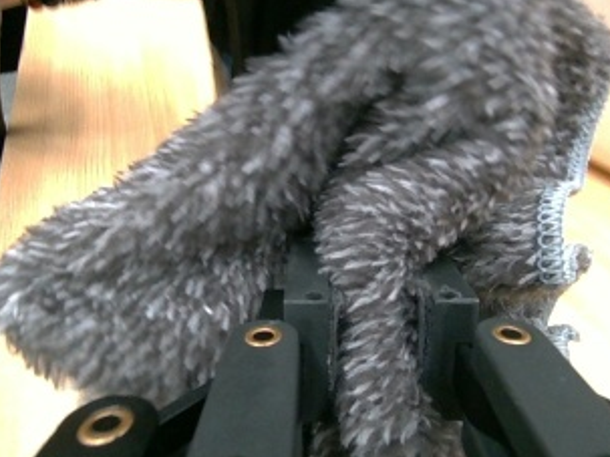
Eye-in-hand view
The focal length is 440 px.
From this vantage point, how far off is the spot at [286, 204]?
0.087 meters
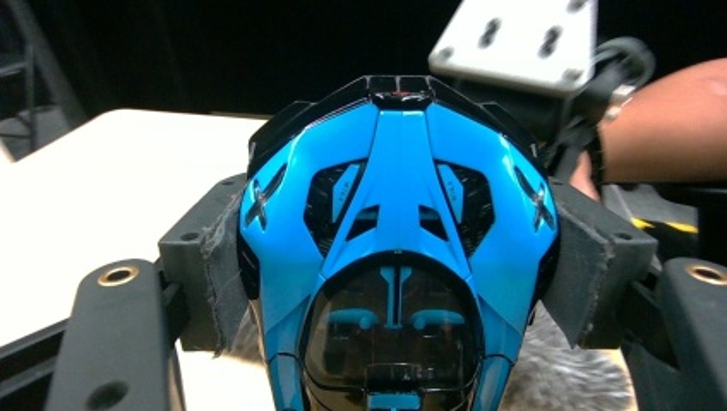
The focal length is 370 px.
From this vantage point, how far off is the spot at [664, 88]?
0.300 meters
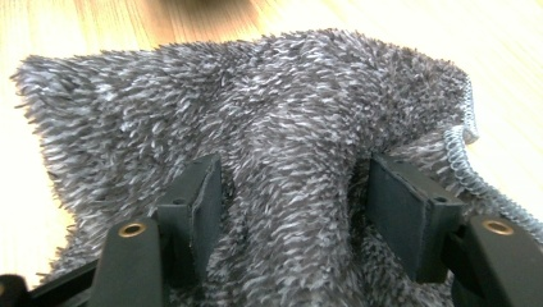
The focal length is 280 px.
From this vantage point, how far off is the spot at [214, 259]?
0.084 meters
